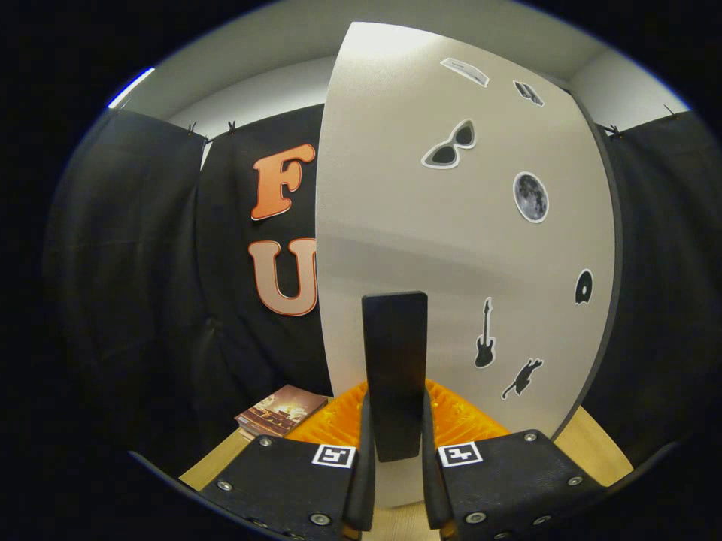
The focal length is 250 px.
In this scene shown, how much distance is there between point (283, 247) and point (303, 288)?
16.7 centimetres

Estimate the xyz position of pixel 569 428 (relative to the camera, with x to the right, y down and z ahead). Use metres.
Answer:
(0.557, 0.513, 0.346)

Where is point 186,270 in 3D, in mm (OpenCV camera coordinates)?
(-723, -8, 824)

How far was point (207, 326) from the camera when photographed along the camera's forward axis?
0.841 metres

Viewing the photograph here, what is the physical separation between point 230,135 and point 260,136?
0.212 m

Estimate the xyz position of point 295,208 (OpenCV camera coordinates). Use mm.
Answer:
(-218, -229, 761)

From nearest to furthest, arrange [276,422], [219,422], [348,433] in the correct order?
[348,433] < [276,422] < [219,422]

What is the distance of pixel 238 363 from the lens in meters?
0.841

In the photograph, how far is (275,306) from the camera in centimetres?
81.6

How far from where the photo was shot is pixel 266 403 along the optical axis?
53.5 centimetres

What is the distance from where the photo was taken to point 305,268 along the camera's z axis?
762mm

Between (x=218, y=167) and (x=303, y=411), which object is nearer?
(x=303, y=411)

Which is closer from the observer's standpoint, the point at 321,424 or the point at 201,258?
the point at 321,424

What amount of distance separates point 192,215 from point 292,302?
652 mm

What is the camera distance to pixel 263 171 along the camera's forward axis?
790mm

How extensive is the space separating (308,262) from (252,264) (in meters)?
0.240

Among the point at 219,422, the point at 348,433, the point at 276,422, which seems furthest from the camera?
the point at 219,422

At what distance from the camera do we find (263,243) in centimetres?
80.8

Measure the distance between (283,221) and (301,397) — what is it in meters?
0.618

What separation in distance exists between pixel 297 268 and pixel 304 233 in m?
0.129

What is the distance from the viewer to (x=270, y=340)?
0.842m

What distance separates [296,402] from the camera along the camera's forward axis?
21.85 inches

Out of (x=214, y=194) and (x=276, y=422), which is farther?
(x=214, y=194)
